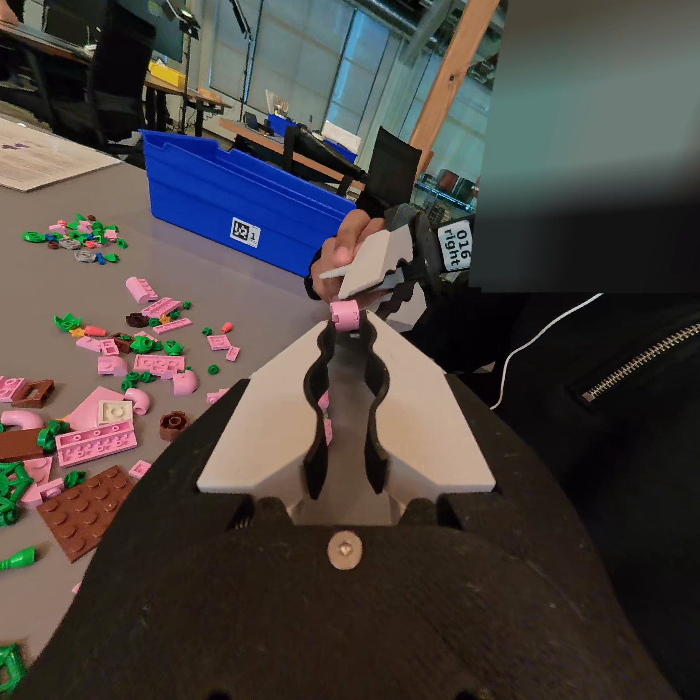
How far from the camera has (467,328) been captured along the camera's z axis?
1.359 feet

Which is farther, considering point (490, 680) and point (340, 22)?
point (340, 22)

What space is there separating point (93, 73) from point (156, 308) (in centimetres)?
209.0

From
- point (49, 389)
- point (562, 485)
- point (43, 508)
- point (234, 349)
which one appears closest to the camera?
point (43, 508)

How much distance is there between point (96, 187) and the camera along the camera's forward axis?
0.429 m

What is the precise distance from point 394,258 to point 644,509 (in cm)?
20.1

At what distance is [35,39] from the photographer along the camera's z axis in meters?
1.544

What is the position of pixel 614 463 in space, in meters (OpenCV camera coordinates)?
(0.167, 0.071, 0.185)

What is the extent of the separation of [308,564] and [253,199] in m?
0.435

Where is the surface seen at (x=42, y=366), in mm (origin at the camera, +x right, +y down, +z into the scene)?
(-198, 11, 189)

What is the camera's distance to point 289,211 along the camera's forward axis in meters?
0.398

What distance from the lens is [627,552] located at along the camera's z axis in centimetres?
16.1

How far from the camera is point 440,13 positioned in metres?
3.345

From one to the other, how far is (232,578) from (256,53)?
23.654 ft

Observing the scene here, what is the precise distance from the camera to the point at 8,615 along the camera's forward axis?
0.361 ft

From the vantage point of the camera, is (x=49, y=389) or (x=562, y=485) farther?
(x=562, y=485)

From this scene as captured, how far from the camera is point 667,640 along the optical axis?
135 mm
